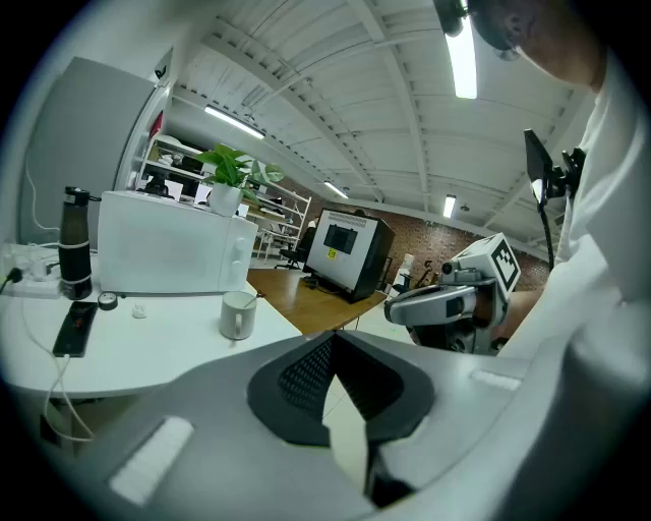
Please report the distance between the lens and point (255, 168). around 12.1 inches
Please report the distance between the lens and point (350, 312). around 28.6 inches
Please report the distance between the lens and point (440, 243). around 147.2 inches
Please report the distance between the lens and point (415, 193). around 142.5 inches
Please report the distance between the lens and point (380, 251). around 35.1 inches
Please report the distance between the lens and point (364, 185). around 158.1 inches
